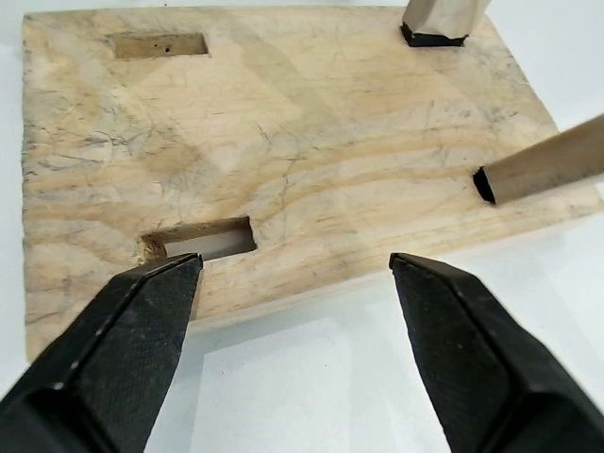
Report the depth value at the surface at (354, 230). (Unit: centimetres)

about 11.3 centimetres

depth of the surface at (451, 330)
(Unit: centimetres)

about 6.5 centimetres

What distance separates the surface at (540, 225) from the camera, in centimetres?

about 13.2 centimetres

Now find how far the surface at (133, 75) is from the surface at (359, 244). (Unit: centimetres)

about 11.6 centimetres

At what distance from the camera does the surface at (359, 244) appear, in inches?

about 4.4 inches

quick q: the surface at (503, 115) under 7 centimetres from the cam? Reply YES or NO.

NO

